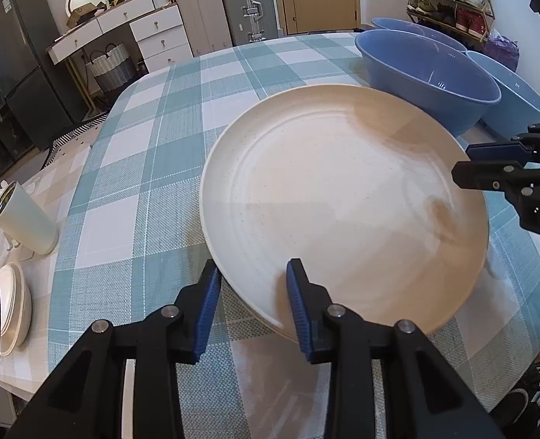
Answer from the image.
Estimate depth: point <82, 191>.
24.0 centimetres
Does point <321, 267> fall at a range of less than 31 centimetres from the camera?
yep
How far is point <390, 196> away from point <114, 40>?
233.1 centimetres
